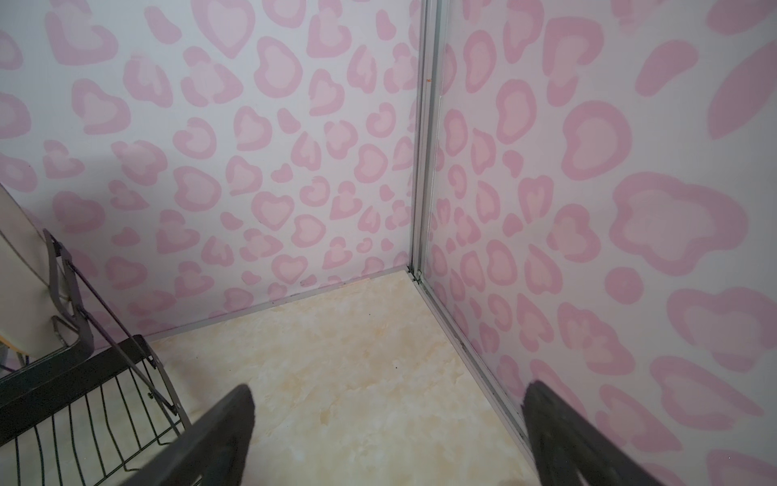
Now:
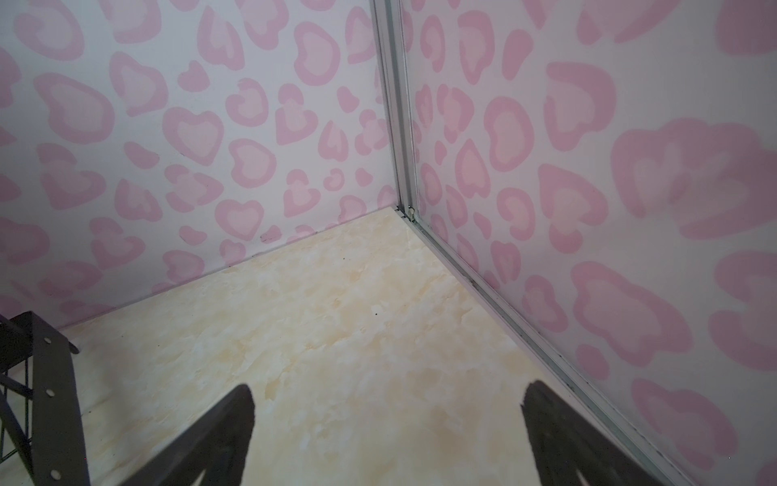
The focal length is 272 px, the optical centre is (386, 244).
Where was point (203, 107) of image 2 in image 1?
[283, 192]
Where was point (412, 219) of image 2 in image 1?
[419, 280]
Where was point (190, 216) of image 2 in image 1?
[253, 264]
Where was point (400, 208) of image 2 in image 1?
[410, 270]
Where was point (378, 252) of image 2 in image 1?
[396, 313]
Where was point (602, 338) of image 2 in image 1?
hidden
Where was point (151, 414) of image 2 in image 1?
hidden
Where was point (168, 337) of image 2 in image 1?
[236, 364]
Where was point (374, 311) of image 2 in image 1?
[394, 365]
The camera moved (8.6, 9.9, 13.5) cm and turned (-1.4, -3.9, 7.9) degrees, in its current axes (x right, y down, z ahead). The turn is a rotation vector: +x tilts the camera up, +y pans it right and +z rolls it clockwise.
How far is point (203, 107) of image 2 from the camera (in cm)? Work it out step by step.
Match in image 1: (283, 192)
Lens distortion: small, but non-square pixels can throw off triangulation
Depth ~ 37.3 cm
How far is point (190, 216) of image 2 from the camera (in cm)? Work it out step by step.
Match in image 1: (253, 264)
Lens distortion: small
With the camera's turn undone = (253, 264) rotated by (1.4, 3.9, -7.9) degrees = (279, 273)
Shift in x = 279 - 190 = 89 px
Pixels from centre = 279 - 386 = -107 px
Depth = (focal length * move right - pixels from centre * move ahead) / shift = (272 * 8.6 - (-107) * 13.5) / 89 = (2339.2 - (-1444.5)) / 89 = 3783.7 / 89 = 42.5 cm
